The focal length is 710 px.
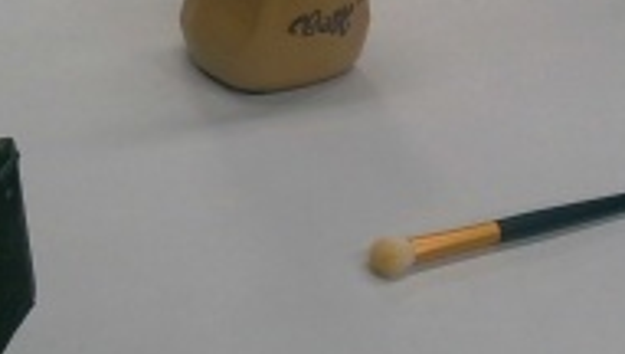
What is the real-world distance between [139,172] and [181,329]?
7.5 centimetres

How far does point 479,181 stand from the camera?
0.901 ft

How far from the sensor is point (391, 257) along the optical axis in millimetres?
223

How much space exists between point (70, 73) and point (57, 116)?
0.034 m

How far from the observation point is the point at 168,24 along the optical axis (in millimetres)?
349

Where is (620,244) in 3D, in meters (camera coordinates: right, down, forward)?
(0.110, 0.024, 0.255)

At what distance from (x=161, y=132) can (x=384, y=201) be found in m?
0.089

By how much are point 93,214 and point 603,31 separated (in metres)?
0.319

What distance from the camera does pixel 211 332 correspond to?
7.79 inches

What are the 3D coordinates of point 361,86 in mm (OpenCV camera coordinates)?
(22, -41, 324)

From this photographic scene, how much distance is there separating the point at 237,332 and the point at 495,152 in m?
0.144

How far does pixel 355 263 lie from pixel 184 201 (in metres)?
0.062

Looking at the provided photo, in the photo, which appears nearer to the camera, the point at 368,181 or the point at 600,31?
the point at 368,181

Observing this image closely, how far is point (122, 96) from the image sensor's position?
0.290m

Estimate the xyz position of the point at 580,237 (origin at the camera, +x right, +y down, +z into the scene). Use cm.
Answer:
(9.5, 2.1, 25.4)

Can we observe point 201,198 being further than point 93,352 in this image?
Yes

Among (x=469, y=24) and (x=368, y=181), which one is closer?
(x=368, y=181)

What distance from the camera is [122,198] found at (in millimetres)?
239

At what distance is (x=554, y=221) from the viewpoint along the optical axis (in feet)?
0.823

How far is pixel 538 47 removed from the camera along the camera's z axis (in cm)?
38.6

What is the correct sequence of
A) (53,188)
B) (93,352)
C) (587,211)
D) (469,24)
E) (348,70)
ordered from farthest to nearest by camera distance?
(469,24), (348,70), (587,211), (53,188), (93,352)

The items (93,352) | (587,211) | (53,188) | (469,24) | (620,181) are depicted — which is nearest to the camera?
(93,352)

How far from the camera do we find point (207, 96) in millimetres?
299
